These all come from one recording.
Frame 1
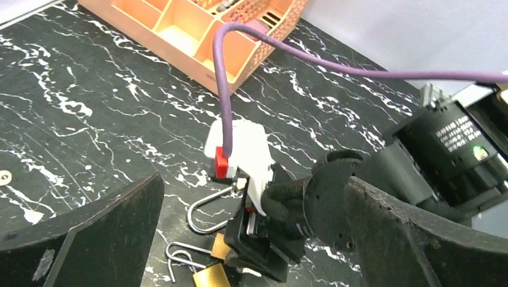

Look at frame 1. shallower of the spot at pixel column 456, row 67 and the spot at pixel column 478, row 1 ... The spot at pixel column 478, row 1
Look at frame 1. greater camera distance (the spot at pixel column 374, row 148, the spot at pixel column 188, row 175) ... The spot at pixel column 374, row 148
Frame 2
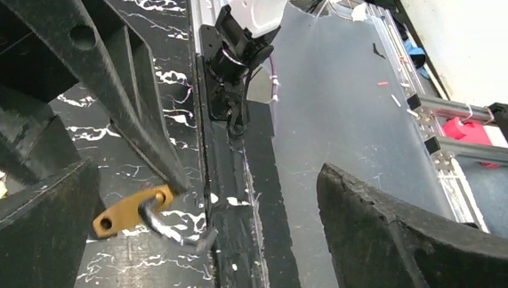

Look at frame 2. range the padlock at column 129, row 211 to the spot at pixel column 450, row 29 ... 2815 mm
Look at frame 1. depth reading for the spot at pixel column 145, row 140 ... 440 mm
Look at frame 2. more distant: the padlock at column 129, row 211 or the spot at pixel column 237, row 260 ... The spot at pixel column 237, row 260
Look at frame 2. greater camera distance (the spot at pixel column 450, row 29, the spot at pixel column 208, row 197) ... The spot at pixel column 450, row 29
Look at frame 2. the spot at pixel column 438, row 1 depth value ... 2610 mm
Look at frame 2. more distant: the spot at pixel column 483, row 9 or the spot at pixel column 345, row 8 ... The spot at pixel column 483, row 9
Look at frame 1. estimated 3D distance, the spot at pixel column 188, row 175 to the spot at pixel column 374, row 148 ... 362 mm
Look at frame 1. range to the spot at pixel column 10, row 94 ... 412 mm
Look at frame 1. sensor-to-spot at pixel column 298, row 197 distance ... 260 mm
